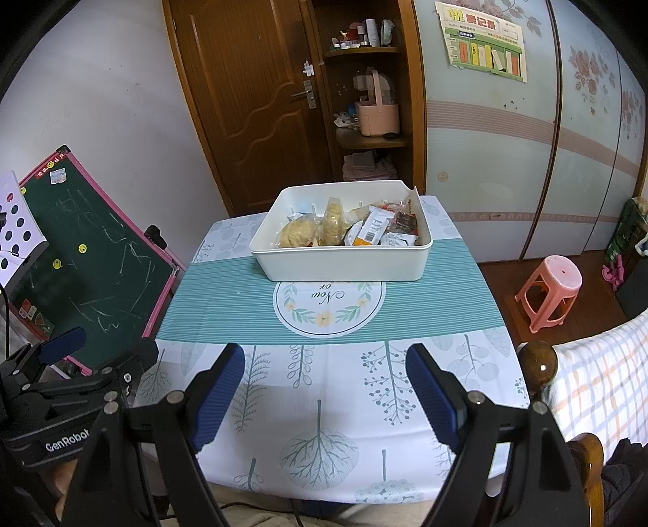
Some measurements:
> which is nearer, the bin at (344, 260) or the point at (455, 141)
the bin at (344, 260)
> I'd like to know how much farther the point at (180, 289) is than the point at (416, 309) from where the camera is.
133 millimetres
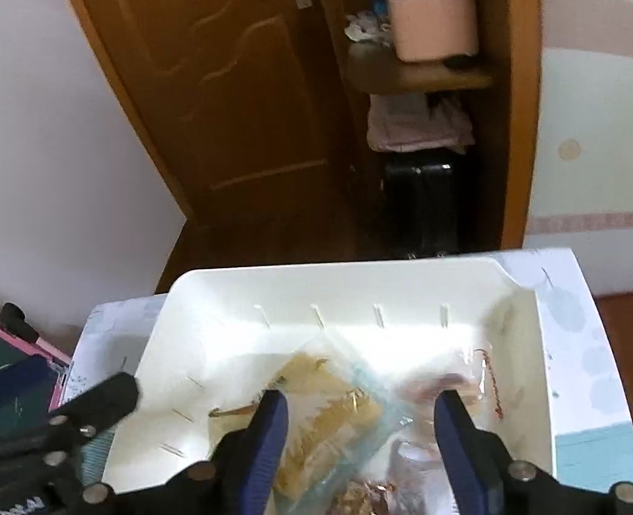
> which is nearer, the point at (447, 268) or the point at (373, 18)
the point at (447, 268)
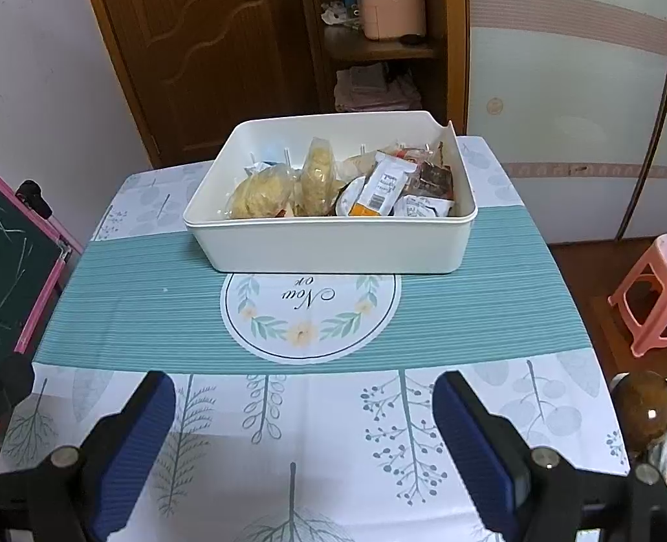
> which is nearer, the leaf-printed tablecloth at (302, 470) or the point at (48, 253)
the leaf-printed tablecloth at (302, 470)
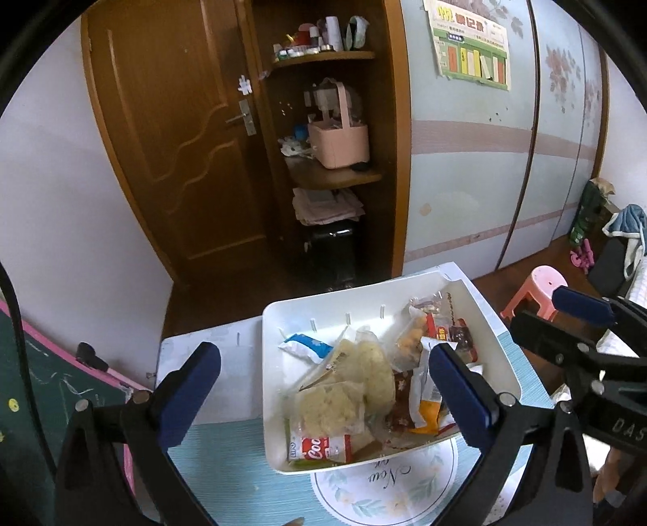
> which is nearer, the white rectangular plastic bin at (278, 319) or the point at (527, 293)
the white rectangular plastic bin at (278, 319)
